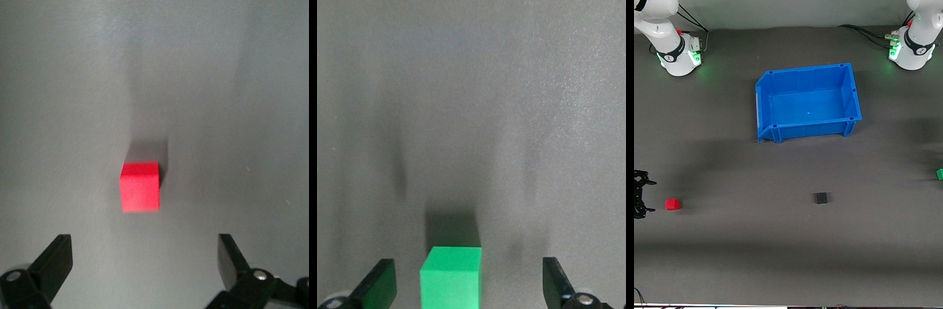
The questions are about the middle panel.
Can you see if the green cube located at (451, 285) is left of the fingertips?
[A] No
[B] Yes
B
